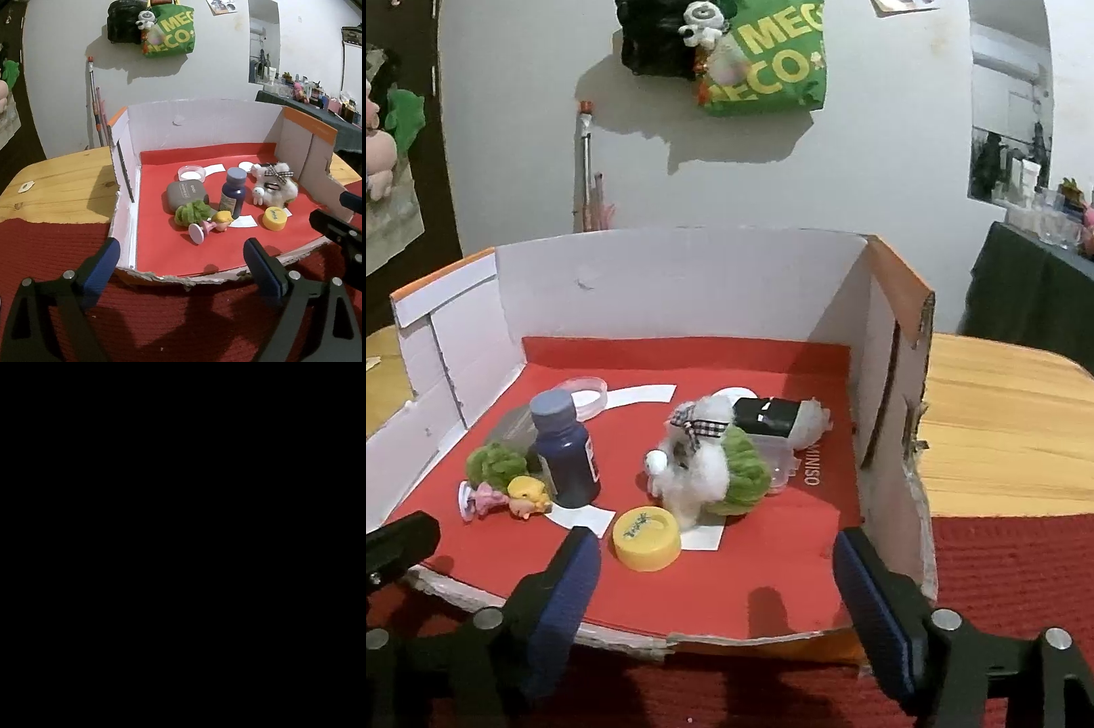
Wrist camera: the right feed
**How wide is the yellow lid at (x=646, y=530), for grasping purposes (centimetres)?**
3.1

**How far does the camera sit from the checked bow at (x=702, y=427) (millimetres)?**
177

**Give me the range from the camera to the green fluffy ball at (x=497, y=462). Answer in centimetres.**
19.7

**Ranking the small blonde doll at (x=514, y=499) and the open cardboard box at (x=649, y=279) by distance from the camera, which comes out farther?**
open cardboard box

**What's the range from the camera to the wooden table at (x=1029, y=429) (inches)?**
9.8

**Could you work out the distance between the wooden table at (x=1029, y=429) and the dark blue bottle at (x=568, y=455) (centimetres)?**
31.3

